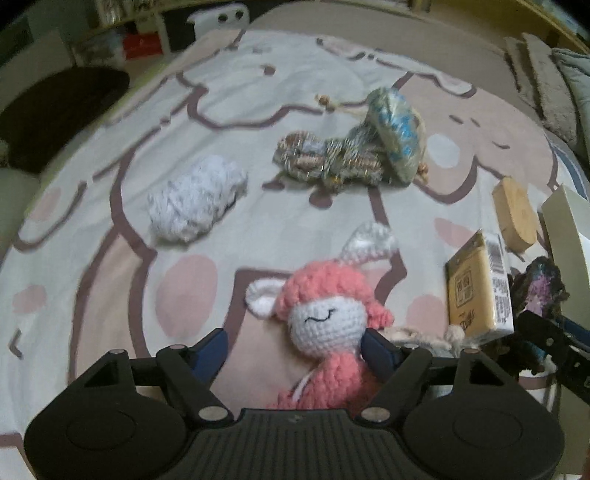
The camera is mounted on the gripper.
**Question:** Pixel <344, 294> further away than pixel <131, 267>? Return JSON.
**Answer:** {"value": false}

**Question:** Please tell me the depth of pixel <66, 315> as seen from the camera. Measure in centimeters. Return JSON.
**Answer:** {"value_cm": 15.4}

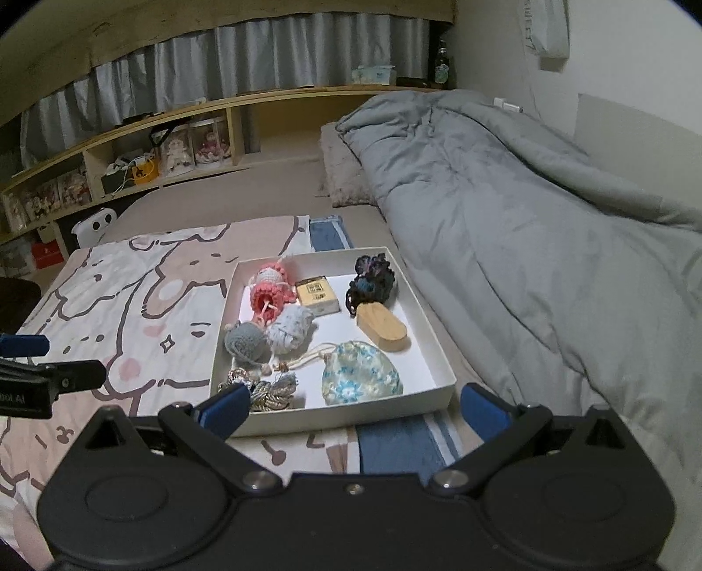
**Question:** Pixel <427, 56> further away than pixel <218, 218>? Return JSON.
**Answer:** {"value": true}

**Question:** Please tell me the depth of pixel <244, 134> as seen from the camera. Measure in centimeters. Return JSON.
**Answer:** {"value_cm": 131.2}

